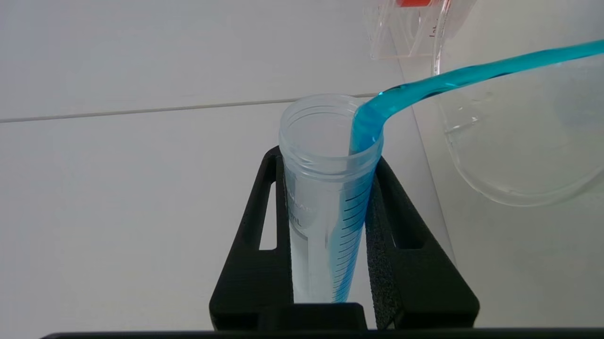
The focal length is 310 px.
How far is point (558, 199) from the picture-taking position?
200 mm

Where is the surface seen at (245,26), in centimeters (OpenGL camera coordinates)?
(-7.6, 19.9, -42.7)

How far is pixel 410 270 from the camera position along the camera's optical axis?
0.07 meters

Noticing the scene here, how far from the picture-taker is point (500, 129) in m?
0.25

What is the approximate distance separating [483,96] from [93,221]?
40.5 centimetres

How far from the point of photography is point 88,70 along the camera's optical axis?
1.290 feet

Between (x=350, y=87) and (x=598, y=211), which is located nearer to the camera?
(x=598, y=211)

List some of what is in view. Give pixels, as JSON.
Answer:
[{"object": "blue tube", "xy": [327, 198]}]

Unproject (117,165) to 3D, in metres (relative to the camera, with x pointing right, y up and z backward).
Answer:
(-0.208, 0.002, -0.347)

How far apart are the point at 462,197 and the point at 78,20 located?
1.796 ft

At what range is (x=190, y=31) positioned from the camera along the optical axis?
0.42 metres

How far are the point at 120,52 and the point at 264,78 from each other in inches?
7.82

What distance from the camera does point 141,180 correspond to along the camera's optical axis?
342 mm

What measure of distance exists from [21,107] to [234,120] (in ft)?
0.87

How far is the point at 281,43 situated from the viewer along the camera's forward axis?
16.50 inches

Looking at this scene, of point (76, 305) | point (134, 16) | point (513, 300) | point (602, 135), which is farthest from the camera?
point (134, 16)

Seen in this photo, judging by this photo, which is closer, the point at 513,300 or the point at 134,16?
the point at 513,300

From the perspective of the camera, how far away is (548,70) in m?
0.20
